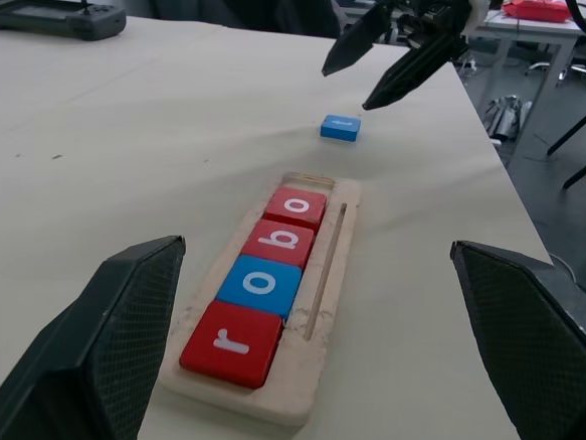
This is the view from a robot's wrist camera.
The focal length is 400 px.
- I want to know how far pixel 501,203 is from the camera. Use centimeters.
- 29.9 centimeters.
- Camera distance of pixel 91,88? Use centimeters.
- 45.8 centimeters.
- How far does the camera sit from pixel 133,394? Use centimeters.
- 7.0 centimeters.
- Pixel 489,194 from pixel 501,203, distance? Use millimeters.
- 14 millimeters.
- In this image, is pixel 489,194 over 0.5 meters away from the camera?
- No.
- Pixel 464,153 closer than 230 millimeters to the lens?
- No.
